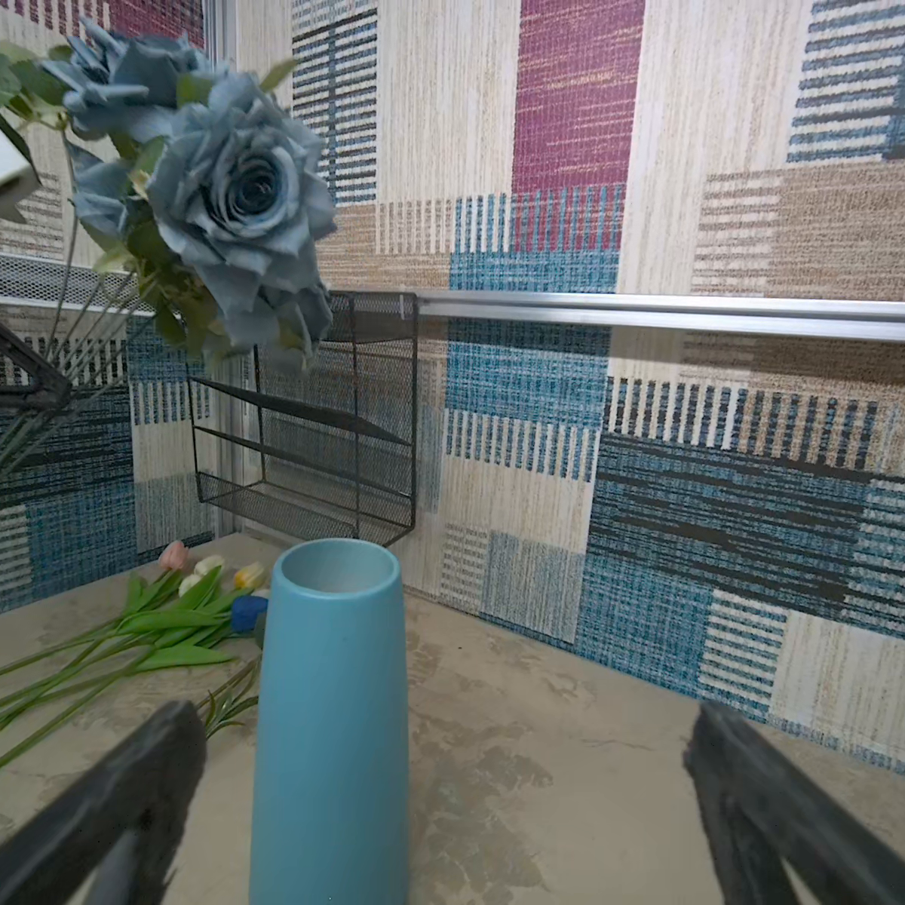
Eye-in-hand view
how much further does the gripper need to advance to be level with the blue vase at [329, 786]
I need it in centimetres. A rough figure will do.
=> That'd be 10 cm.
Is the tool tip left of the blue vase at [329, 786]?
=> No.
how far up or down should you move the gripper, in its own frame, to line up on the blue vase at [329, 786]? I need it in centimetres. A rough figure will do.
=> You'd move 18 cm down.
